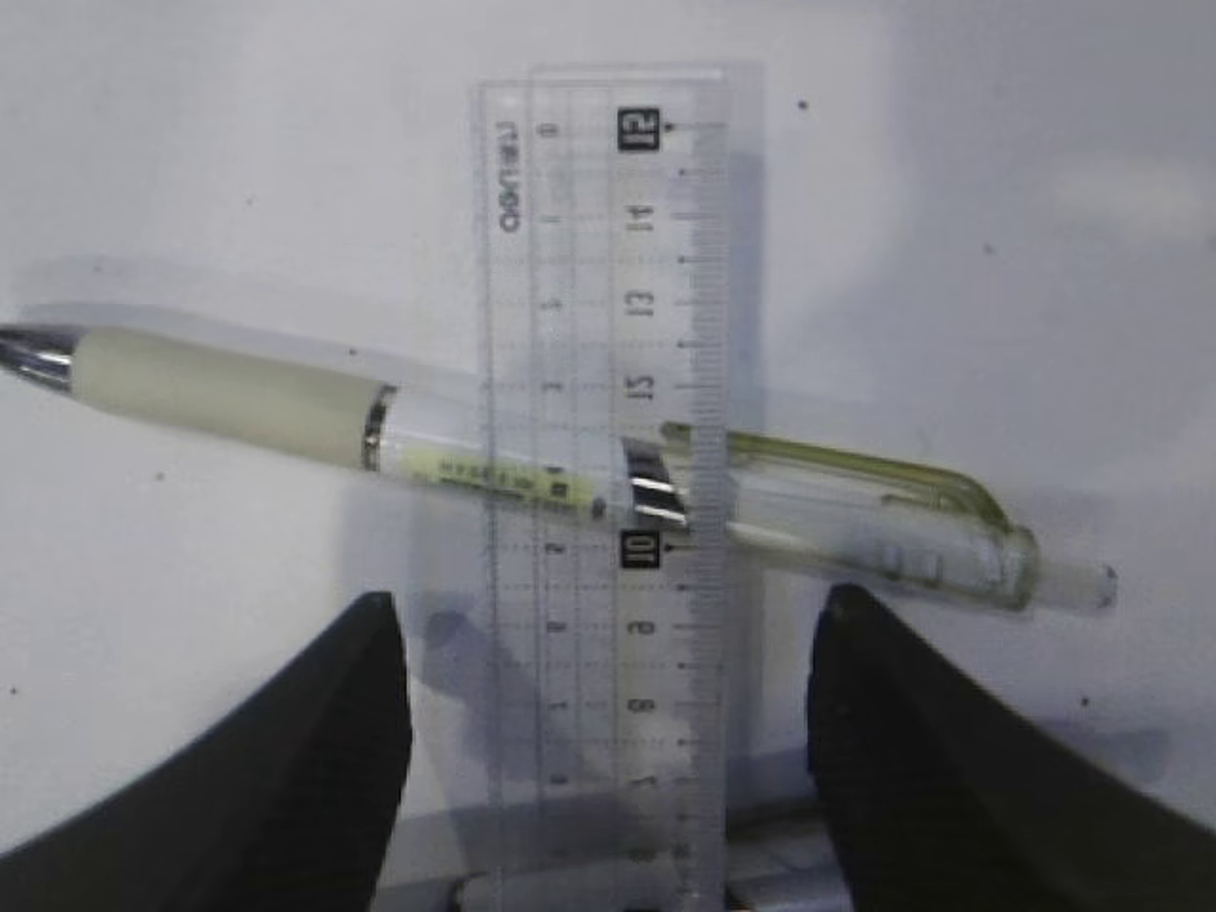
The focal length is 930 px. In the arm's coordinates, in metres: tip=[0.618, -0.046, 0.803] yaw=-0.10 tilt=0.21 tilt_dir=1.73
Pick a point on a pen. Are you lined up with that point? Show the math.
Pen: pixel (909, 523)
Spot straight below the gripper: (602, 615)
Gap right in the image ≈ 0.039 m
Gap up in the image ≈ 0.012 m
Image right, in the arm's axes = (cos(yaw), sin(yaw)) = (cos(-0.10), sin(-0.10)) = (0.995, -0.100)
Image up, in the arm's axes = (-sin(yaw), cos(yaw)) = (0.100, 0.995)
Move = gap right × image right + gap up × image up = 0.039 × (0.995, -0.100) + 0.012 × (0.100, 0.995) = (0.040, 0.008) m
Target = tip + move = (0.618, -0.046) + (0.040, 0.008) = (0.658, -0.038) m
Distance to move = √(0.040² + 0.008²) = 0.041 m
Lined up (within 0.02 m)? 0.041 ≥ 0.02, so no
